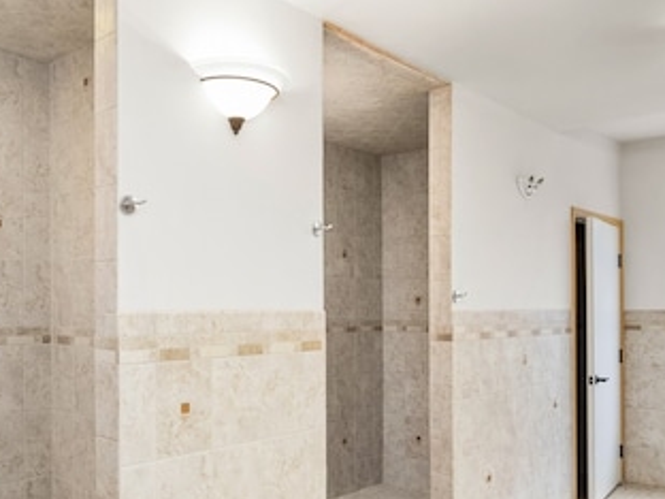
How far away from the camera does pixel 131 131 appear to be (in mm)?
2028

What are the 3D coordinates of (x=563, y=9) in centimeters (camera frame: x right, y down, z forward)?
(87, -91, 280)

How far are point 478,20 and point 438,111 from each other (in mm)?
815

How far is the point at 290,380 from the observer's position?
2.50 metres

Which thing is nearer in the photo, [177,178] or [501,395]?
[177,178]

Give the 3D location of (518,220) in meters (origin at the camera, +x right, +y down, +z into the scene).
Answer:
(1.08, -0.15, 4.13)

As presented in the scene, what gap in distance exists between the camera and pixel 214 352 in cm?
221

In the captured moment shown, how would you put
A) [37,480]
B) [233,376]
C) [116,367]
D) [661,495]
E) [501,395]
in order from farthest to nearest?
[661,495] > [501,395] > [37,480] > [233,376] > [116,367]

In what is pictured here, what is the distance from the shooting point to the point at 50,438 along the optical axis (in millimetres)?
2939

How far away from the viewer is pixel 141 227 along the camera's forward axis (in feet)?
6.63

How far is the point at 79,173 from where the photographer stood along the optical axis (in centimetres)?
292

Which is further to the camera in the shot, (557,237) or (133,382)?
(557,237)

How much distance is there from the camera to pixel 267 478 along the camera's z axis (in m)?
2.37

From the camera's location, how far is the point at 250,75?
86.6 inches

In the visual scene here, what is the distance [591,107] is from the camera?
13.5 ft

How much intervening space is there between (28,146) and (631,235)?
430 centimetres

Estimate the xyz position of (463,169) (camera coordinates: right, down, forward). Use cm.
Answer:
(67, -40, 367)

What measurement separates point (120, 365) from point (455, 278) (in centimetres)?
204

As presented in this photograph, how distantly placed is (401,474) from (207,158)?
360cm

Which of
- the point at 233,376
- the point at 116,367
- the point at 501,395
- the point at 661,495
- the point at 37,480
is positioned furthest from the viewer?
the point at 661,495

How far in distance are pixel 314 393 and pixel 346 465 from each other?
8.22ft

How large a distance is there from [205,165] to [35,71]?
1.35m

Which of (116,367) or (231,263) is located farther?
(231,263)
